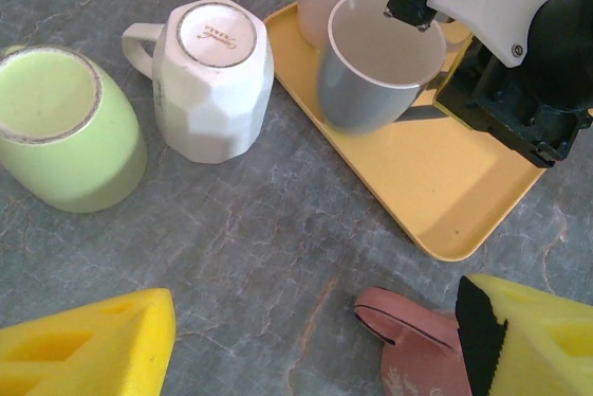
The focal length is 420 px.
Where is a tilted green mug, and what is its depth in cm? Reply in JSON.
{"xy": [61, 143], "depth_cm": 20.8}
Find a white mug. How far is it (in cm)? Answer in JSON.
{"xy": [214, 78], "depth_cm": 23.3}
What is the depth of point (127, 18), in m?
0.354
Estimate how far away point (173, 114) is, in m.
0.268
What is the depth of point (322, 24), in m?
0.342
